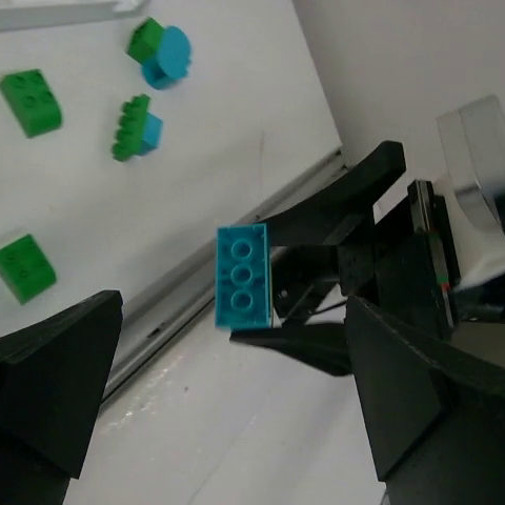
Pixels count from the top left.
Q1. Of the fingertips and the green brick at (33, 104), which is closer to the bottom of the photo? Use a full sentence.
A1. The fingertips are closer to the bottom edge than the green brick at (33, 104).

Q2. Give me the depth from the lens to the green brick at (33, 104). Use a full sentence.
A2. The camera depth at the green brick at (33, 104) is 33.4 cm.

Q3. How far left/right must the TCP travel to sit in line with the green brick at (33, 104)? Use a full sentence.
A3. Centering the tool tip on the green brick at (33, 104) calls for a sideways translation of 17.0 cm to the left.

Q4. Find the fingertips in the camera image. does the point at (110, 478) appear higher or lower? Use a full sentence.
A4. In the camera image, the point at (110, 478) appears lower than the fingertips.

